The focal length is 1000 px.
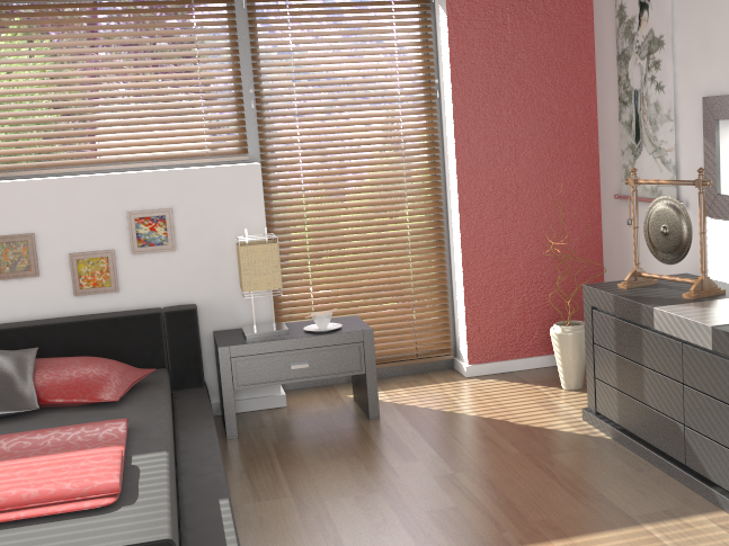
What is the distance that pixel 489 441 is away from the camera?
13.6ft

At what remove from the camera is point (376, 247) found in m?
5.29

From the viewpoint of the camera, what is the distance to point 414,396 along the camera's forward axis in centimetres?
496

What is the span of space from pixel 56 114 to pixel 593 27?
2727 mm

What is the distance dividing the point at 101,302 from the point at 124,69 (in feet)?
3.74

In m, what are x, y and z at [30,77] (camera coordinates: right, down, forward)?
(-1.57, -0.92, 4.84)

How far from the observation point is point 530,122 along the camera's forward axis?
5.17 m

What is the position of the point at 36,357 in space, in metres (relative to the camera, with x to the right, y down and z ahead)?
(-1.45, 0.38, 4.55)

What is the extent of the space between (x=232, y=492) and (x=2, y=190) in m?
1.83

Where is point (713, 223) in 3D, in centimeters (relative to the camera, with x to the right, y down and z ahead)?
(150, -21, 420)

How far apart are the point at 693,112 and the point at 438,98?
1.46 m

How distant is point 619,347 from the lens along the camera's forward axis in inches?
156

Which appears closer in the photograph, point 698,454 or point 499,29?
point 698,454

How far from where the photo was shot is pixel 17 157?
489cm

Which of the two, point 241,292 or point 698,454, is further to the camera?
point 241,292

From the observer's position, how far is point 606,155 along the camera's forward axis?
517 centimetres

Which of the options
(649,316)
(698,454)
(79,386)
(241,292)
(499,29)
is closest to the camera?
(698,454)

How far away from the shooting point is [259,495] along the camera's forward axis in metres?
3.76

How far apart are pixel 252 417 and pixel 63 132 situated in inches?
64.7

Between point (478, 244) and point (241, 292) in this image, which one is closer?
point (241, 292)

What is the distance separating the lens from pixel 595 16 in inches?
202

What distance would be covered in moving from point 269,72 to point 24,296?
5.22 ft

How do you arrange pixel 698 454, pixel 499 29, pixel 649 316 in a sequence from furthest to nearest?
1. pixel 499 29
2. pixel 649 316
3. pixel 698 454
